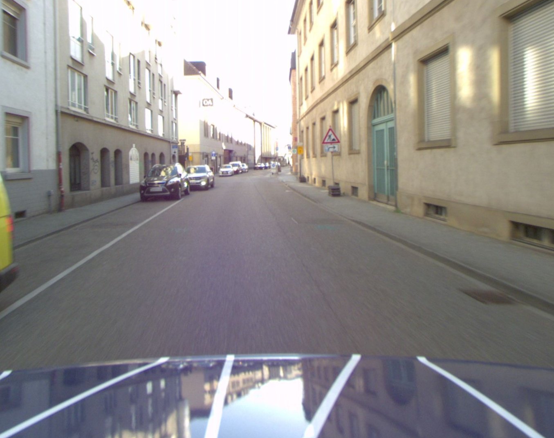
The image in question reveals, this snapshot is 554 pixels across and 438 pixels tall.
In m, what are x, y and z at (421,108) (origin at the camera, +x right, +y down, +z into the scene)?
(3.50, -2.76, 9.43)

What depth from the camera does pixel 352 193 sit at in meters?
16.1

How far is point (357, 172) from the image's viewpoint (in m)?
15.1

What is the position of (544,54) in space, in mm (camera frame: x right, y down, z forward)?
(4161, -2620, 6132)

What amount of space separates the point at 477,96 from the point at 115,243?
7.98 m

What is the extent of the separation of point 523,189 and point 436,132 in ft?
10.1

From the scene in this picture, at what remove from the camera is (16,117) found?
903 centimetres

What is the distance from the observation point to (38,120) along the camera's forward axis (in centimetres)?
1015

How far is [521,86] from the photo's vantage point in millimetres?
6533

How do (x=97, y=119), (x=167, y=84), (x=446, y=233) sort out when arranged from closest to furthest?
1. (x=446, y=233)
2. (x=97, y=119)
3. (x=167, y=84)

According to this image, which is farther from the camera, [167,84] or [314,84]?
[167,84]

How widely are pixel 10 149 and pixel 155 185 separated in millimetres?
6673

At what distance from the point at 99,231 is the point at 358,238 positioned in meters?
6.53

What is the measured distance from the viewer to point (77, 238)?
344 inches

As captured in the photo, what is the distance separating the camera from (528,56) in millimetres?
6337

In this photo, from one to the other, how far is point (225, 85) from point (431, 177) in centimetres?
5790

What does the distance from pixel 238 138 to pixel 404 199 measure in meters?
62.3

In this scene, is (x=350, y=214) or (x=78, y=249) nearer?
(x=78, y=249)

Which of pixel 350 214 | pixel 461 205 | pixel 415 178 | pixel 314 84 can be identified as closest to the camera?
pixel 461 205

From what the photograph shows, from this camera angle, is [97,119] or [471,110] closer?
[471,110]

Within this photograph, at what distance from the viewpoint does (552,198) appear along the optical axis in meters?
6.00

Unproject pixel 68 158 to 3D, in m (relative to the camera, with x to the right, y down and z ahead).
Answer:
(-7.42, -2.10, 12.20)

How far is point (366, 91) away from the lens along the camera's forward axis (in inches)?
522
